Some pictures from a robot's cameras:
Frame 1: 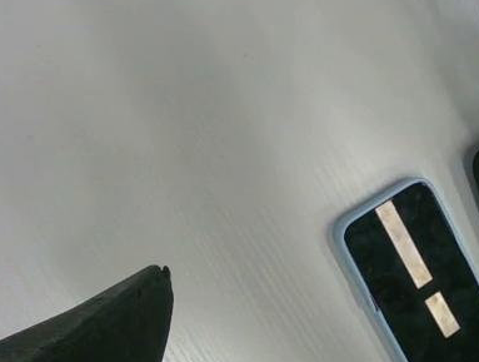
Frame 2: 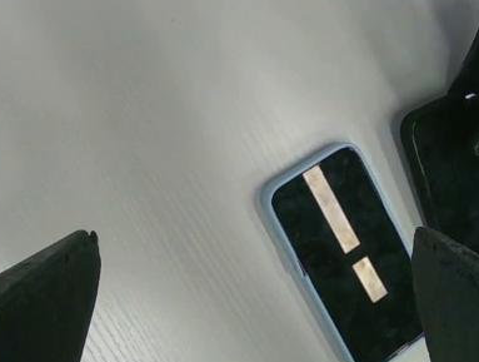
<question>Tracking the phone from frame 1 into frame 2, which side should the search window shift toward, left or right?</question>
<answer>left</answer>
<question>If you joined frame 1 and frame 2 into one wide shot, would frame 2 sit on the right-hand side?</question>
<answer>yes</answer>
